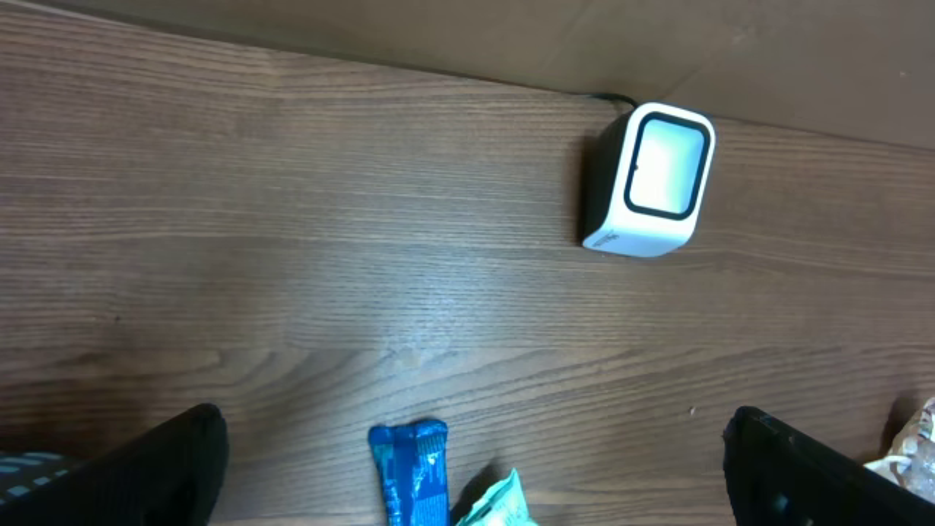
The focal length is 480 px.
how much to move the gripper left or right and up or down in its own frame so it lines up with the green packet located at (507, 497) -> Move the gripper 2.9 cm right and 26.5 cm down.
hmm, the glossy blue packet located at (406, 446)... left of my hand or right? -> Easy: left.
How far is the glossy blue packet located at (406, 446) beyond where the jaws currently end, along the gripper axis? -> Something like 19.7 cm.
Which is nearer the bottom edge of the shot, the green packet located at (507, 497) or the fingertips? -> The green packet located at (507, 497) is closer to the bottom edge than the fingertips.
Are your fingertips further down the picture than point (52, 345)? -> Yes.
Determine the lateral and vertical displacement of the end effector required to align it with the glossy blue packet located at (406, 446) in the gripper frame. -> Go 5.0 cm left and 21.7 cm down.
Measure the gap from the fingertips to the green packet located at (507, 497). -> Around 32.7 cm, I'd say.
